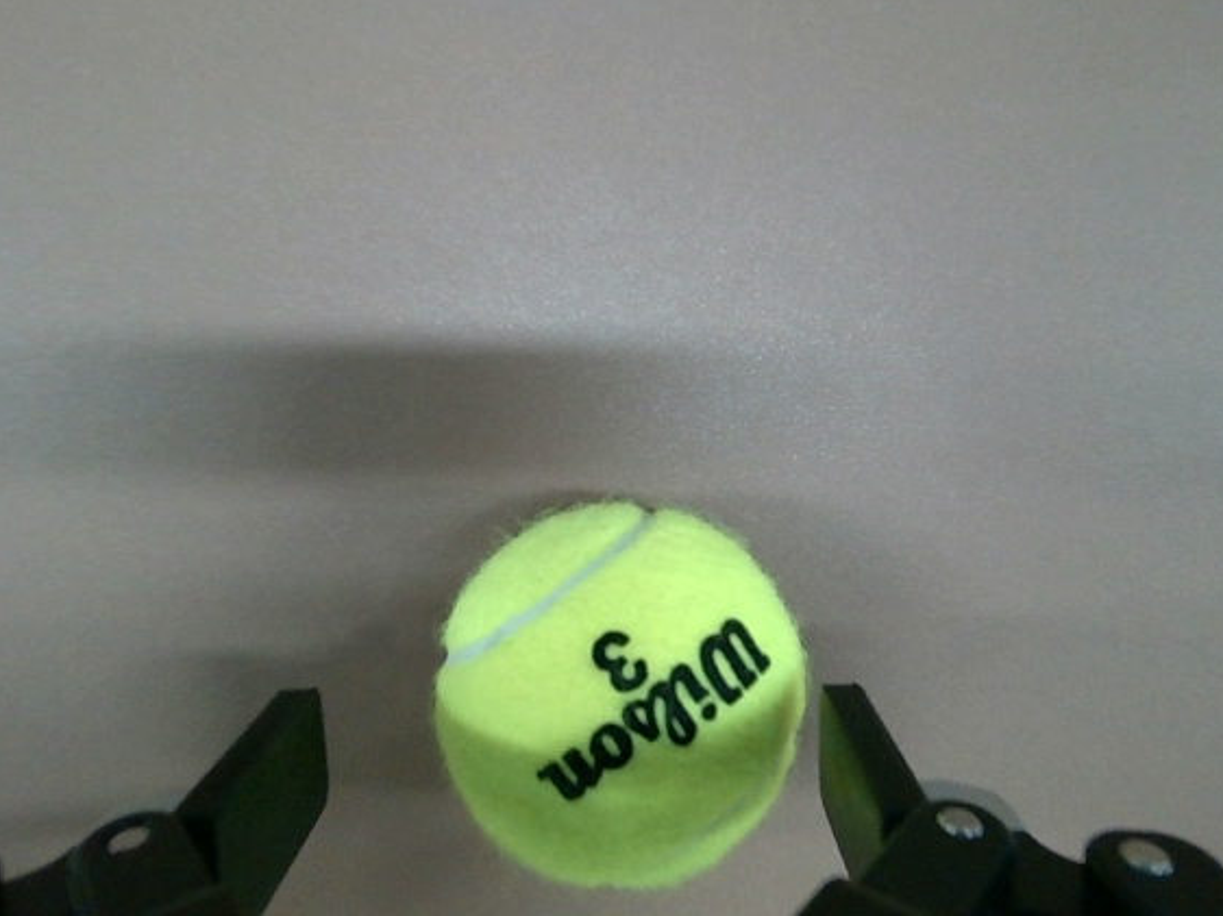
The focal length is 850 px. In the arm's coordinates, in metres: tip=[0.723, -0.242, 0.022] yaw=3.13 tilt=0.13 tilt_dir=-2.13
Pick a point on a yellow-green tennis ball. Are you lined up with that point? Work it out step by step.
Yellow-green tennis ball: at (619, 688)
Spot straight below the gripper: (572, 703)
Error right in the picture ≈ 0.008 m
Error up in the picture ≈ 0.010 m
Picture right, in the arm's axes = (cos(yaw), sin(yaw)) = (cos(3.13), sin(3.13)) = (-1.000, 0.012)
Picture up, in the arm's axes = (-sin(yaw), cos(yaw)) = (-0.012, -1.000)
Move = error right * picture right + error up * picture up = 0.008 * (-1.000, 0.012) + 0.010 * (-0.012, -1.000) = (-0.008, -0.010) m
Goal = tip + move = (0.723, -0.242) + (-0.008, -0.010) = (0.715, -0.252) m
Length of the move = sqrt((-0.008)^2 + (-0.010)^2) = 0.013 m
Lined up (within 0.02 m)? 0.013 < 0.02, so yes
